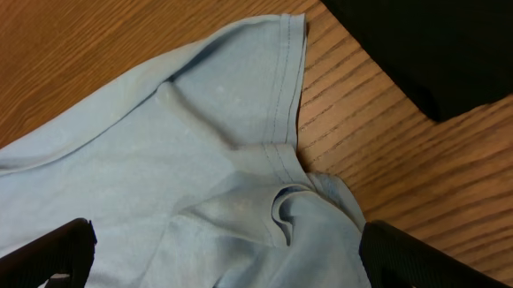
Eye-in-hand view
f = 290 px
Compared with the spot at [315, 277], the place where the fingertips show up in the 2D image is higher.
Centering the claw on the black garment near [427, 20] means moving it 4.5 in to the right and 2.4 in up.
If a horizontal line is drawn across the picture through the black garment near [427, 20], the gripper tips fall below it.
